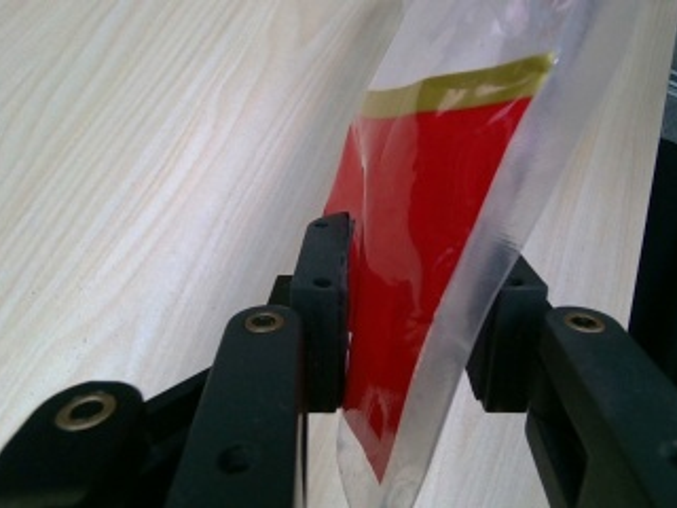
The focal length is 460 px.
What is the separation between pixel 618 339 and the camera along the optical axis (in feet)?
0.23

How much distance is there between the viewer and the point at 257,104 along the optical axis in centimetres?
28.4

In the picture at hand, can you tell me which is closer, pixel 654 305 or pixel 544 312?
pixel 544 312

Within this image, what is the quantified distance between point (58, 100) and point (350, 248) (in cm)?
25.8

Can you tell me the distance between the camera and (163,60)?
0.29 metres

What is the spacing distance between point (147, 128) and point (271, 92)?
7.6cm

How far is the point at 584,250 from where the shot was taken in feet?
0.83

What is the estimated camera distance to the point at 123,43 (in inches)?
11.73

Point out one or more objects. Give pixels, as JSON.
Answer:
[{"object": "bag", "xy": [419, 212]}]

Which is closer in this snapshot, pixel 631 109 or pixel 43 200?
pixel 43 200

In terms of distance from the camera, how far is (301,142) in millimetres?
275

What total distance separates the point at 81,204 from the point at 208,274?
0.264 ft

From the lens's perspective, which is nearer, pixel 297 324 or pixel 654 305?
pixel 297 324

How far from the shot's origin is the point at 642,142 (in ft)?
0.94

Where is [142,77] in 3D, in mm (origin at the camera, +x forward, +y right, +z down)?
(288, -119, -108)

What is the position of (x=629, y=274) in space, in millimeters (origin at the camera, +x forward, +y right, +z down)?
(250, 166, 11)

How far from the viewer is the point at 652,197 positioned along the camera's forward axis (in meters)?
0.35

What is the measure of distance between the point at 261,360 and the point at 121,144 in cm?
24.2
